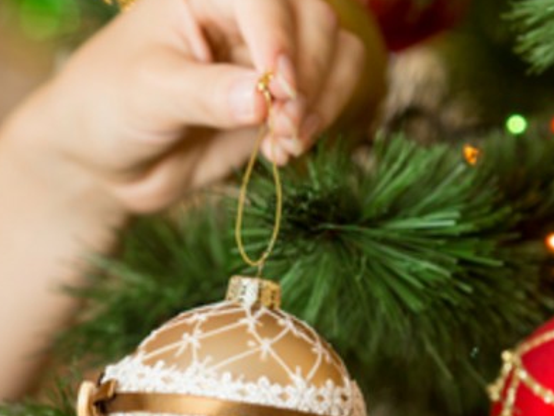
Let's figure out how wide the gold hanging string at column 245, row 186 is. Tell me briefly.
Roughly 0.5 inches.
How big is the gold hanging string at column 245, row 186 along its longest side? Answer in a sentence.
That's around 2.6 inches.
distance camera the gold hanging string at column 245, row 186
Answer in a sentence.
It's 22.0 inches away.
